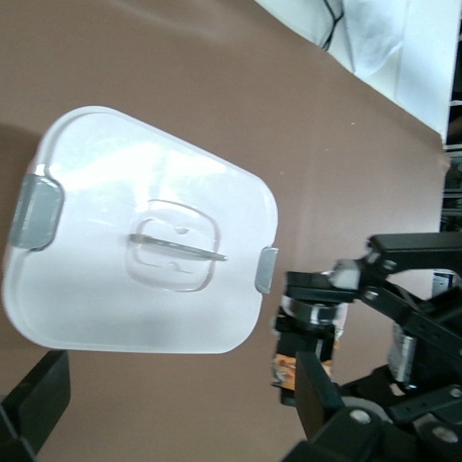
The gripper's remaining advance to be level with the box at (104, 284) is 21.3 cm.
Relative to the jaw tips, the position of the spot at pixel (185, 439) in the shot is lower.
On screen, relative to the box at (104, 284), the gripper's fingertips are lower.
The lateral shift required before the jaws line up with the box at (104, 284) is 9.0 cm to the left.
